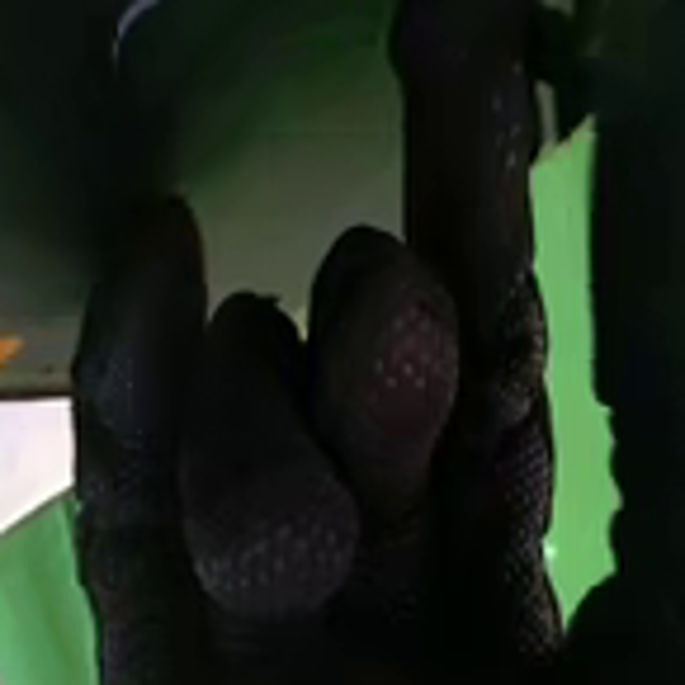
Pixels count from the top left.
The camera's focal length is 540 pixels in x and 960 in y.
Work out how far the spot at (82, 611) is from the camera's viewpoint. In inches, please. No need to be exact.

about 49 in

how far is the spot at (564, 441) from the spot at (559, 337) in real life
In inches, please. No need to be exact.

about 5 in

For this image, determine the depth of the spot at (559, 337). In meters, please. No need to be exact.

about 1.17 m

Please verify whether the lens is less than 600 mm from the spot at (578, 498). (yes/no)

no

